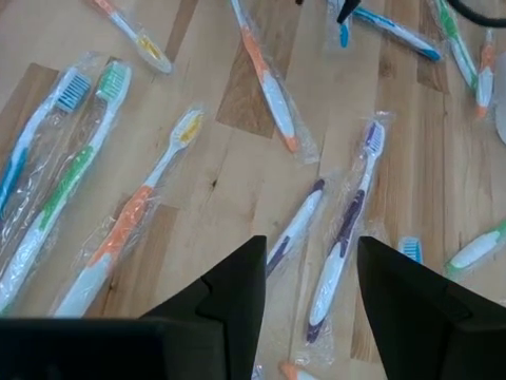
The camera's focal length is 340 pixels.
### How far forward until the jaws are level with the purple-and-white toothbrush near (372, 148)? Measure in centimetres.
The approach depth from the fingertips to the purple-and-white toothbrush near (372, 148) is about 18.6 cm.

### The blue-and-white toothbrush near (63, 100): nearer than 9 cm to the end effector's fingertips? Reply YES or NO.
NO.

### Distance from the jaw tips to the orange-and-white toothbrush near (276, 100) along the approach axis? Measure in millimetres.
The orange-and-white toothbrush near (276, 100) lies ahead of the gripper tips, along the gripper axis, by 188 mm.

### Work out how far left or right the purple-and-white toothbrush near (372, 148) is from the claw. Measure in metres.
The side-to-side move that centers the gripper on the purple-and-white toothbrush near (372, 148) is 0.067 m to the right.

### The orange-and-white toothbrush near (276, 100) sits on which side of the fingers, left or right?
Horizontally, the orange-and-white toothbrush near (276, 100) is offset from the gripper to the left.

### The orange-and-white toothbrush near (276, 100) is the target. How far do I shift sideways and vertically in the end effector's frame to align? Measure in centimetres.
To line the gripper up with the orange-and-white toothbrush near (276, 100) in its own frame, it should move 1.4 cm to the left and 2.7 cm up.

